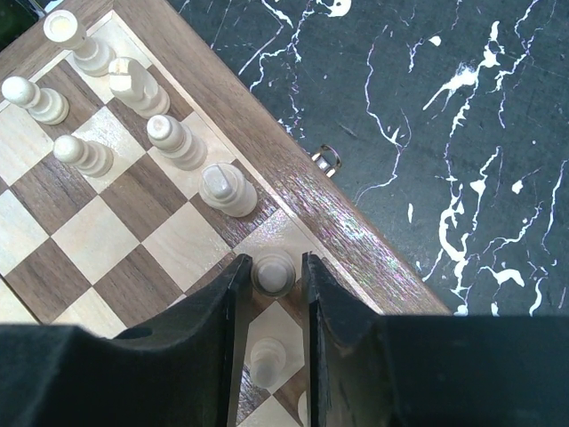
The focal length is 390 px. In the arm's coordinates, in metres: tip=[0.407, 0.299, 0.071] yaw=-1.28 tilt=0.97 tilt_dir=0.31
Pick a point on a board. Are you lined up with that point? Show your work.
Board: at (54, 246)
Spot straight below the gripper: (277, 262)
Offset right in the picture ≈ -0.104 m
Offset up in the picture ≈ 0.007 m
Picture right, in the arm's axes = (cos(yaw), sin(yaw)) = (cos(-1.28), sin(-1.28)) = (0.287, -0.958)
Picture up, in the arm's axes = (-sin(yaw), cos(yaw)) = (0.958, 0.287)
Move = offset right * picture right + offset up * picture up = -0.104 * (0.287, -0.958) + 0.007 * (0.958, 0.287) = (-0.023, 0.102) m
Target = tip + move = (0.407, 0.299) + (-0.023, 0.102) = (0.384, 0.401) m
Length of the move = sqrt((-0.023)^2 + 0.102^2) = 0.105 m
Lined up (within 0.02 m)? 0.105 >= 0.02, so no
